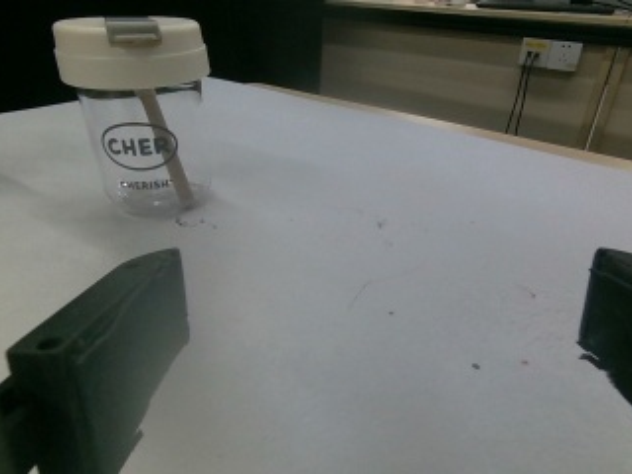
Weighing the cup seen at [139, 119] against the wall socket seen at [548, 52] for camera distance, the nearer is the cup.
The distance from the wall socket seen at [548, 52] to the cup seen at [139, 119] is 1.388m.
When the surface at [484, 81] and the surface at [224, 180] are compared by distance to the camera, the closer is the surface at [224, 180].
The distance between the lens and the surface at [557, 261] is 0.242m.
